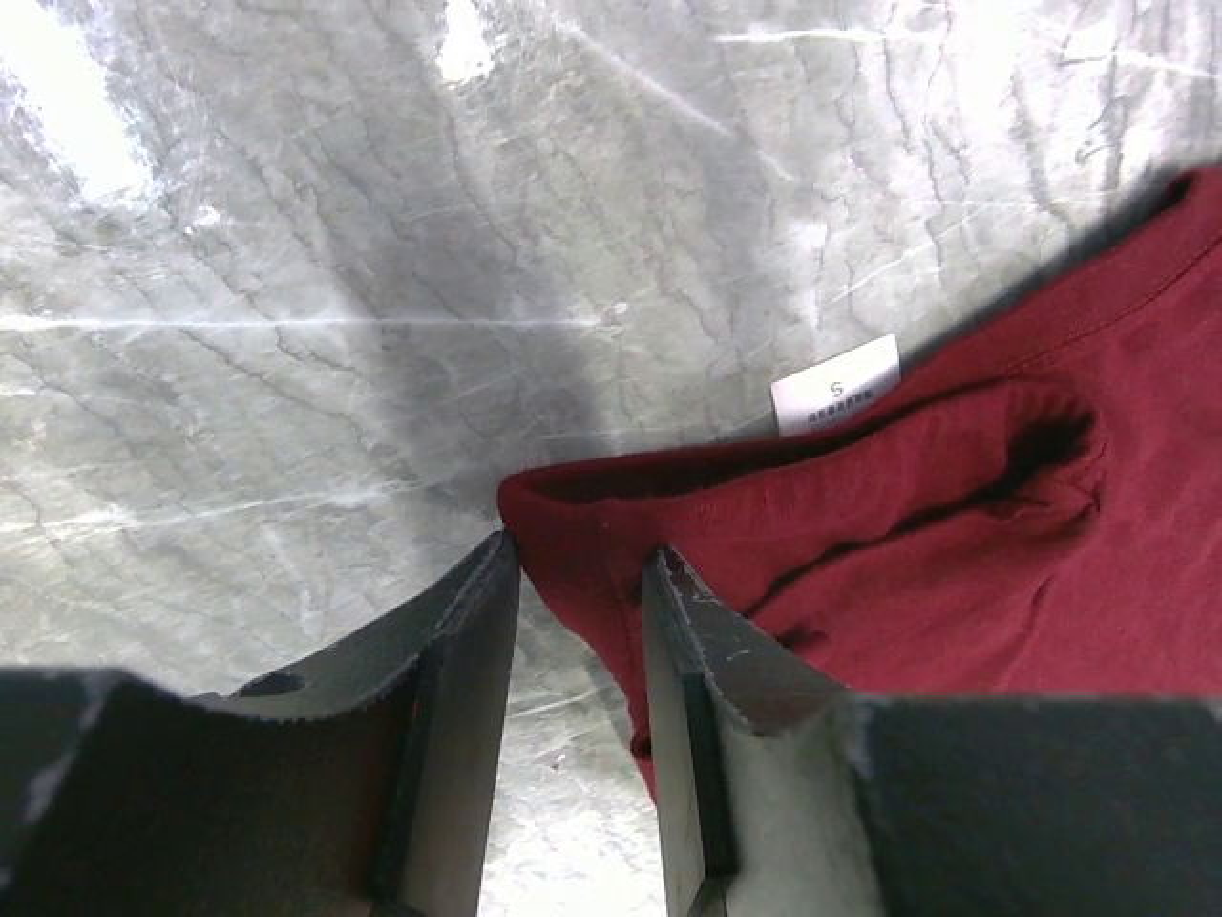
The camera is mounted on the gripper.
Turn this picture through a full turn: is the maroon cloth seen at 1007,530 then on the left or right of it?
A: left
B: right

B

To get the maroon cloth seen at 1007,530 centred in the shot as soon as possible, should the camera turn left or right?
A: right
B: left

A

